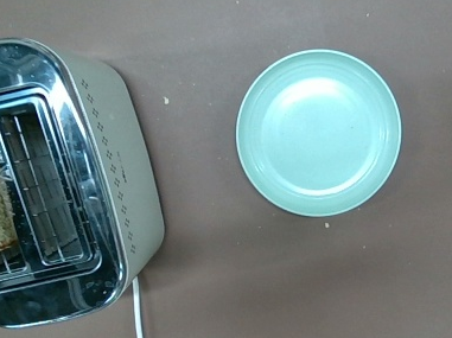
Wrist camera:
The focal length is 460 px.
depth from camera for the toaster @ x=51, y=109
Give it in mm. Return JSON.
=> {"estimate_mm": 381}
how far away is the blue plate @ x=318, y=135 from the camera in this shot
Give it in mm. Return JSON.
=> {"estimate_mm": 570}
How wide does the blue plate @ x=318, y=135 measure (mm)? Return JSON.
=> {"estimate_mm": 198}
